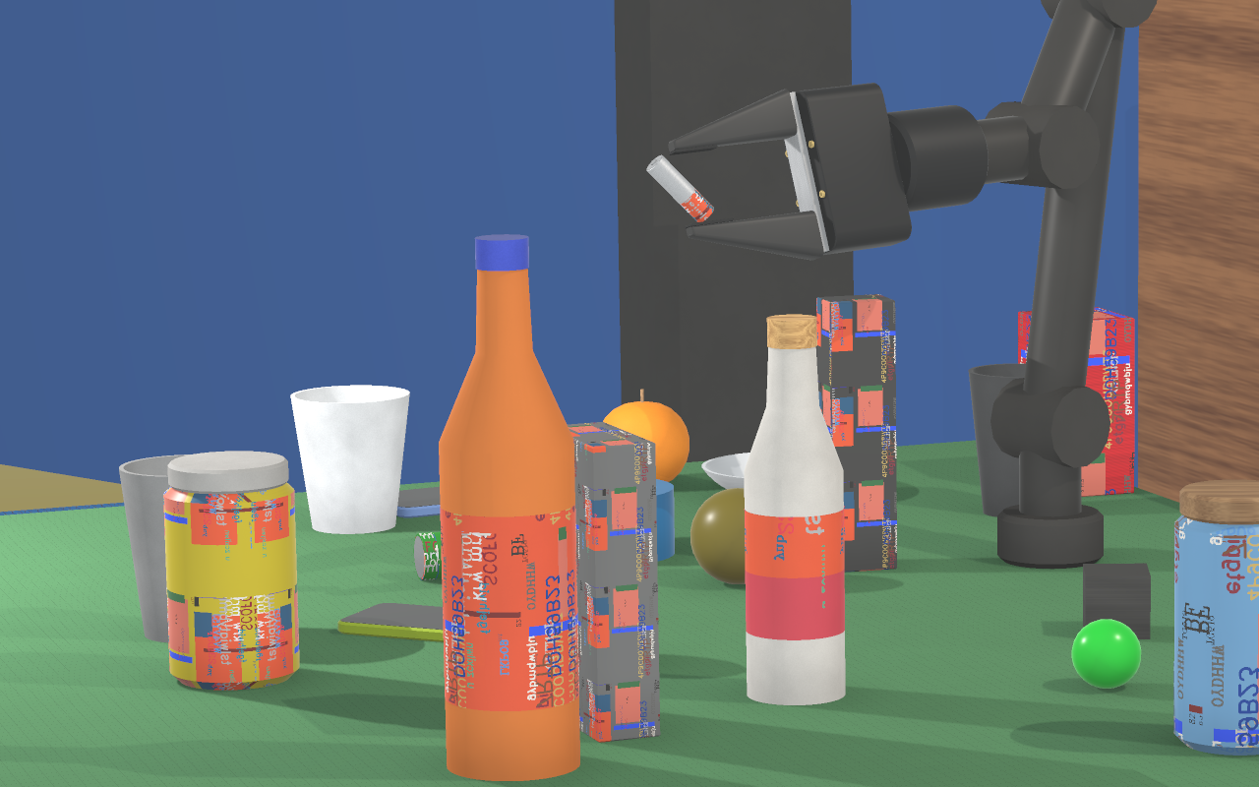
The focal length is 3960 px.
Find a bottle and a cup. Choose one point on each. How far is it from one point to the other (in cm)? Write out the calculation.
Bottle: pixel (509, 546), depth ≈ 219.3 cm
Cup: pixel (351, 454), depth ≈ 293.9 cm
Offset across the image ≈ 14.5 cm
Depth offset = 293.9 - 219.3 = 74.6 cm
Straight-line distance = √(offset across the image² + depth offset²) = √(14.5² + 74.6²) = 76.0 cm
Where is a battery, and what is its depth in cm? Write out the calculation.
Position in the image: (680, 189)
Edge pixels: (652, 161), (708, 216)
Apparent size = √((708 - 652)² + (216 - 161)²) = 78 px
Physical size ≈ 5.2 cm
Distance = focal length · physical size / apparent size = 3960 · 5.2 / 78 = 264.0 cm
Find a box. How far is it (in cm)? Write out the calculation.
Position in the image: (617, 582)
Edge pixels: (611, 425), (623, 739)
Apparent size = √((623 - 611)² + (739 - 425)²) = 314 px
Physical size ≈ 18.3 cm
Distance = focal length · physical size / apparent size = 3960 · 18.3 / 314 = 230.8 cm
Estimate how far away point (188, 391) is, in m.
7.146
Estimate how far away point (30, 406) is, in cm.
746.2
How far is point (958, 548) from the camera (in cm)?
286.0
